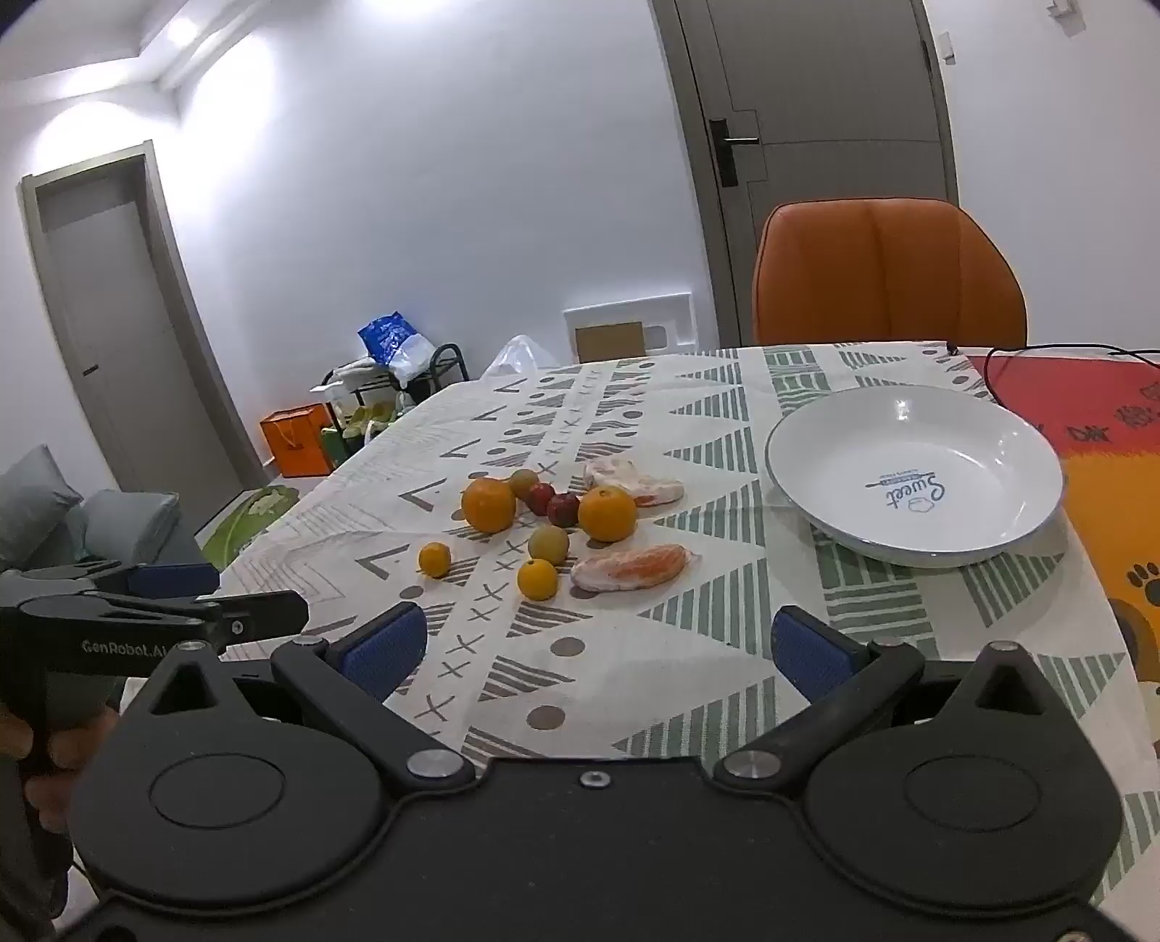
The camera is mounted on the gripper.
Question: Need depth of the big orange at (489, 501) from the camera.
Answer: approx. 0.384m

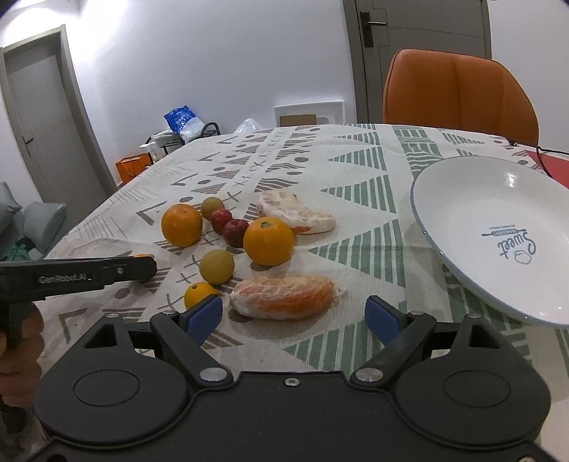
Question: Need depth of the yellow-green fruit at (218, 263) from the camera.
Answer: approx. 0.188m

